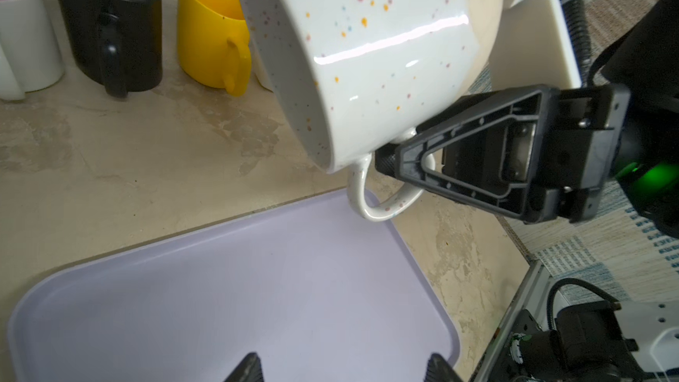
Looking at this shot, are the fingertips on the left side of the lilac tray near [300, 283]? (yes/no)
=> No
For horizontal centring in the photo, must the black mug near [114, 25] travel left or right?
=> Right
is the yellow mug near [212, 28] sitting to the left of the fingers? (yes/no)
=> Yes
which direction does the speckled mug near [370, 61] need to be dragged to reach the yellow mug near [212, 28], right or left?
=> Left
Moving the speckled mug near [370, 61] toward the lilac tray near [300, 283]: up or down, as seen in the picture?
=> Down
